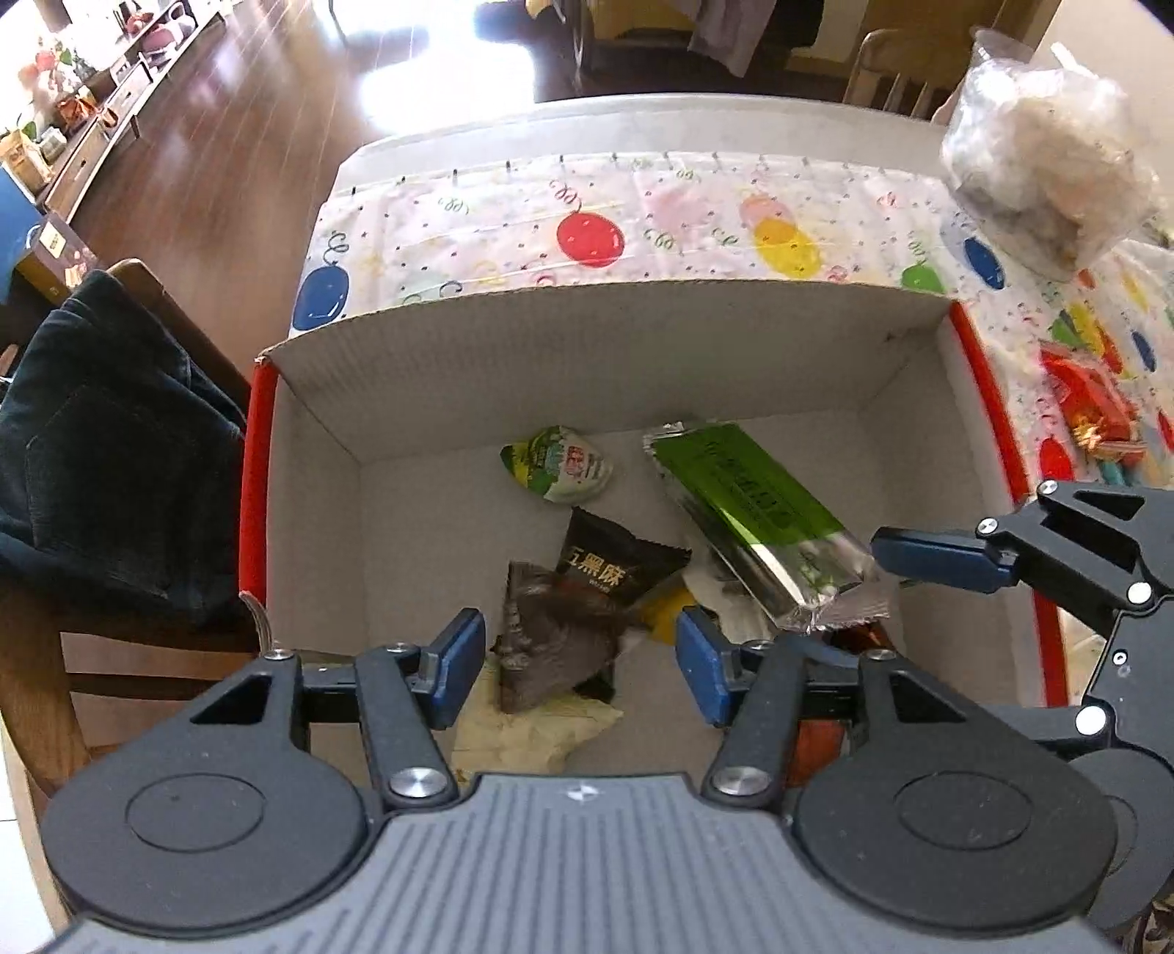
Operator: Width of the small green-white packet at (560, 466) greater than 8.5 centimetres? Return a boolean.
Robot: false
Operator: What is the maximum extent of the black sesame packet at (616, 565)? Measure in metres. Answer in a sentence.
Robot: The maximum extent of the black sesame packet at (616, 565) is roughly 0.045 metres.
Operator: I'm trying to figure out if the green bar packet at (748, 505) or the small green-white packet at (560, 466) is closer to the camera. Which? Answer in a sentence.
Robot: Looking at the green bar packet at (748, 505) and the small green-white packet at (560, 466), what sits nearer the lens is the green bar packet.
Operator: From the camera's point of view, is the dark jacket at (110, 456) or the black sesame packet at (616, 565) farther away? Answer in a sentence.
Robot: Between the black sesame packet at (616, 565) and the dark jacket at (110, 456), the one lying at greater depth is the dark jacket.
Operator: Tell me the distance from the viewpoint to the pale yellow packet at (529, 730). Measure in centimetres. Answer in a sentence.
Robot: From the lens, the pale yellow packet at (529, 730) is about 18.9 centimetres away.
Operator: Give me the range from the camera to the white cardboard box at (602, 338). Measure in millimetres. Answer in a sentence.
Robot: Looking through the camera, the white cardboard box at (602, 338) is about 202 millimetres away.
